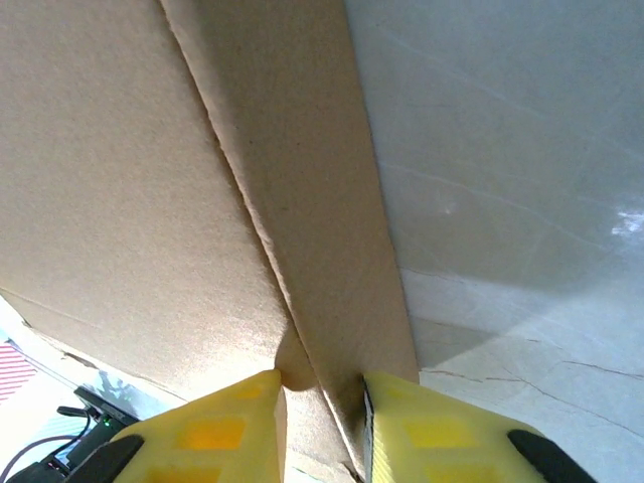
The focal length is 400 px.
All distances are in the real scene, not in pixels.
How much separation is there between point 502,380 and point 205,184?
0.329 feet

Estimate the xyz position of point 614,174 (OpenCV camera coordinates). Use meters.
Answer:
(0.052, -0.012, 0.068)

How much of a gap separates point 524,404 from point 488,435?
6.4cm

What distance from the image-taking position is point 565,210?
0.076m

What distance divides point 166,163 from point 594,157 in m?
0.072

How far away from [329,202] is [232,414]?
0.138 feet

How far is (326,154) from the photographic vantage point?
7.2 cm

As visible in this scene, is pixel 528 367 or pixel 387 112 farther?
pixel 528 367

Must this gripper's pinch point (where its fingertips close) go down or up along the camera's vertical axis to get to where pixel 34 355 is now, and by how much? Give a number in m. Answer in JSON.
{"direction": "down", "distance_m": 0.136}

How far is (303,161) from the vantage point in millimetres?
66

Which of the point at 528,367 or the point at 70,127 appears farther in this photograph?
the point at 528,367

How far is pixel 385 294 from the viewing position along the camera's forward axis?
3.97 inches

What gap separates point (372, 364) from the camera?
0.098 m

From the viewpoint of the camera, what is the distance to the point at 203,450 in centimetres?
6.1

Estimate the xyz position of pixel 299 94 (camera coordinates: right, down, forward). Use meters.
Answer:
(-0.003, -0.024, 0.063)

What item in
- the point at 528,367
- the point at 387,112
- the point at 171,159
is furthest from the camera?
the point at 528,367

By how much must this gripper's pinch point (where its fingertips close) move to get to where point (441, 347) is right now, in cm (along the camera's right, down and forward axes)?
(3.6, -0.4, 2.5)

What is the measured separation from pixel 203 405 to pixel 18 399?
2.689 ft

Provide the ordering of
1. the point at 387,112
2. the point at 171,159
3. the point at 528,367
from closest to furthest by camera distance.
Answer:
the point at 171,159 < the point at 387,112 < the point at 528,367

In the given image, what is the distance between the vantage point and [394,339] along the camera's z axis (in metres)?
0.109

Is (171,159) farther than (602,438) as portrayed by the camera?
No

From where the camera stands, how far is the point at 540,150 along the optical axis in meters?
0.072

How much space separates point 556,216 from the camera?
77mm

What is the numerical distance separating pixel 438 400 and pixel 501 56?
6.2 centimetres

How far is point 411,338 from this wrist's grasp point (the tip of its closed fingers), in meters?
0.039

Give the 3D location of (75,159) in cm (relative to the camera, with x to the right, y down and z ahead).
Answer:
(-4.8, -1.6, 7.7)

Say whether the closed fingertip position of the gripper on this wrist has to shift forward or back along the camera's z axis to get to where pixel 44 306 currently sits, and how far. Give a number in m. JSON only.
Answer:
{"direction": "forward", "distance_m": 0.078}
